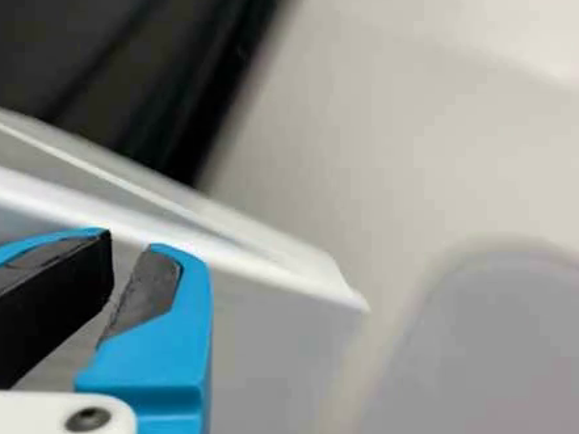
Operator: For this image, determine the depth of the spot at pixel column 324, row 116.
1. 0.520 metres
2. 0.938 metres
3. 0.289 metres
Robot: 2. 0.938 metres
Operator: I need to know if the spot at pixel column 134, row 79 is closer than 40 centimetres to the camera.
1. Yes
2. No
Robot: 2. No
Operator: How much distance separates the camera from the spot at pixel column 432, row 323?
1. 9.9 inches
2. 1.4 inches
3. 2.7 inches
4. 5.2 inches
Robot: 1. 9.9 inches
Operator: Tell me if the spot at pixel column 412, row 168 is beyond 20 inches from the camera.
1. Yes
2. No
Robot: 1. Yes
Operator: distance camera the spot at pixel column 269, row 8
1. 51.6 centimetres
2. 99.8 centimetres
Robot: 2. 99.8 centimetres
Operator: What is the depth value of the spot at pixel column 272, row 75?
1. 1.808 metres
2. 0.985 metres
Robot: 2. 0.985 metres
